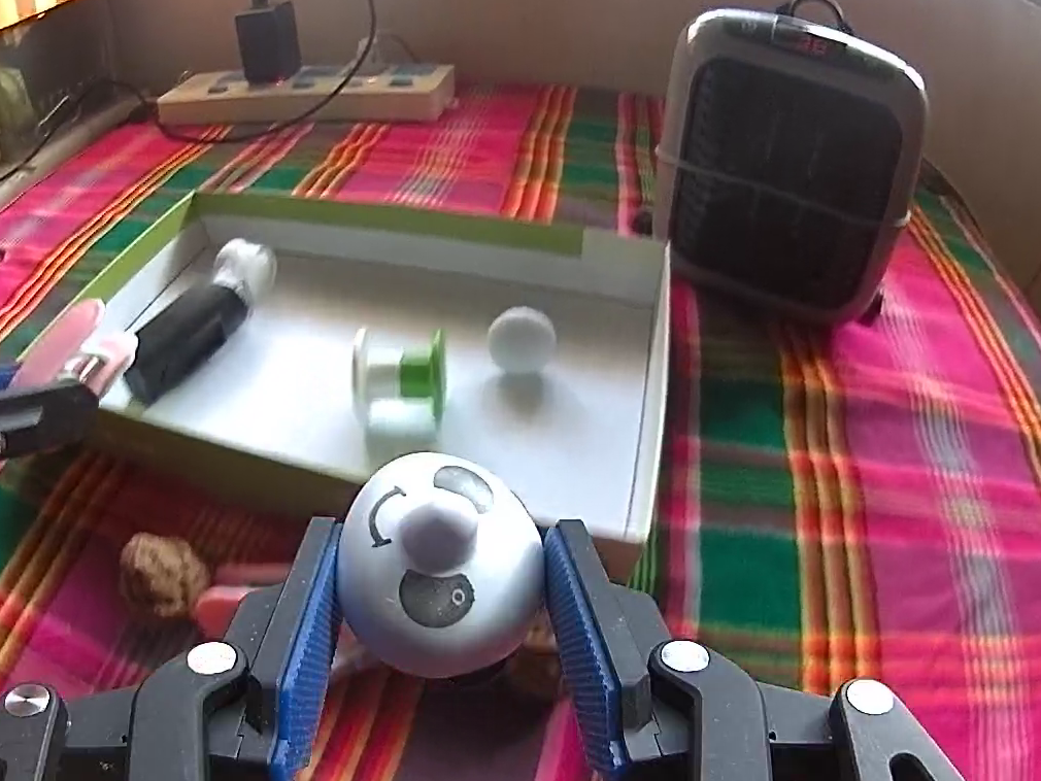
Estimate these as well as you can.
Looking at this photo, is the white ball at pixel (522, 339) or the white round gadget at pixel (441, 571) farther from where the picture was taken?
white ball
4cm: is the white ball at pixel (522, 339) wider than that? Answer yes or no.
No.
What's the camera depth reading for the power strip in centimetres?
43.6
